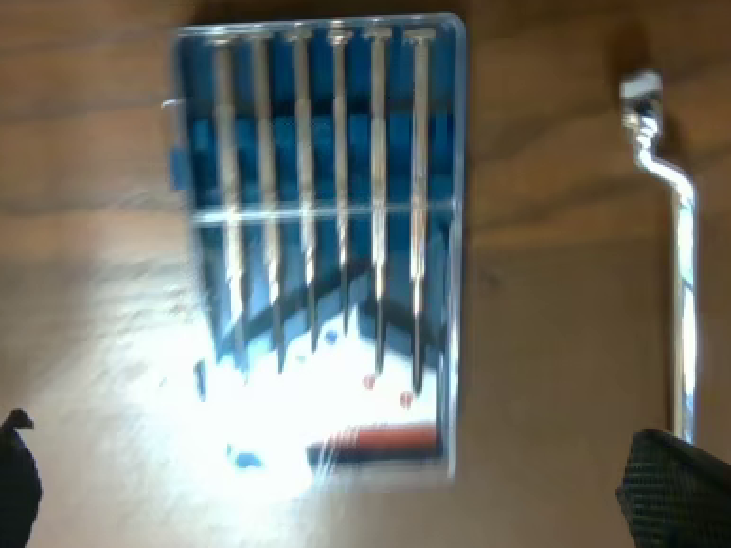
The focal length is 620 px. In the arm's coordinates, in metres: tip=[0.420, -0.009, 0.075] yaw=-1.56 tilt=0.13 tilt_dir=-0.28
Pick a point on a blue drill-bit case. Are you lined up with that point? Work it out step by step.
Blue drill-bit case: at (319, 420)
Where the gripper would land: (314, 290)
Error right in the image ≈ 0.002 m
Error up in the image ≈ -0.046 m
Image right, in the arm's axes = (cos(yaw), sin(yaw)) = (cos(-1.56), sin(-1.56)) = (0.011, -1.000)
Image up, in the arm's axes = (-sin(yaw), cos(yaw)) = (1.000, 0.011)
Move = error right × image right + error up × image up = 0.002 × (0.011, -1.000) + (-0.046) × (1.000, 0.011) = (-0.046, -0.003) m
New position = tip + move = (0.420, -0.009) + (-0.046, -0.003) = (0.374, -0.012) m
Distance to move = √((-0.046)² + (-0.003)²) = 0.046 m
Lined up (within 0.02 m)? 0.046 ≥ 0.02, so no
